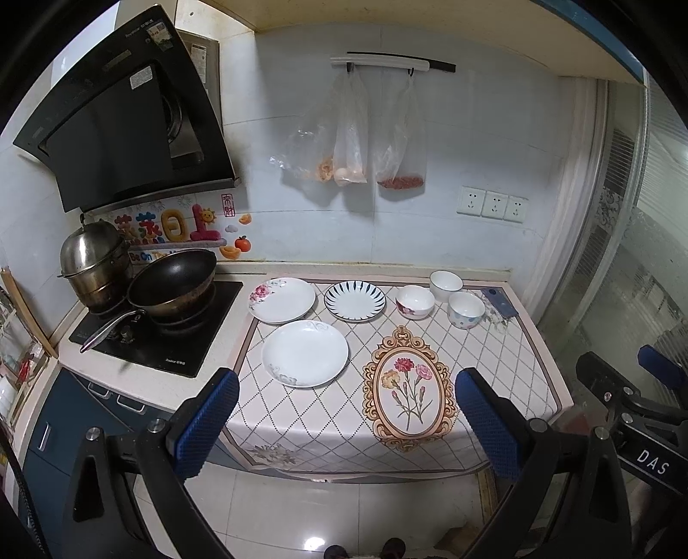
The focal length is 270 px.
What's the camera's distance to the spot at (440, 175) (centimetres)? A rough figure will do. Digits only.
69
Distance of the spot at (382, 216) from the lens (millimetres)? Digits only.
788
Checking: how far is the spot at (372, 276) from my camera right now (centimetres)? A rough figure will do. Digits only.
90
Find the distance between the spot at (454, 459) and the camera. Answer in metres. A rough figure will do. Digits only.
0.57
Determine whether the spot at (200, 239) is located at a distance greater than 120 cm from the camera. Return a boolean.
false
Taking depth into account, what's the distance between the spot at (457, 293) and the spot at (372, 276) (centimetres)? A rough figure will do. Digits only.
30
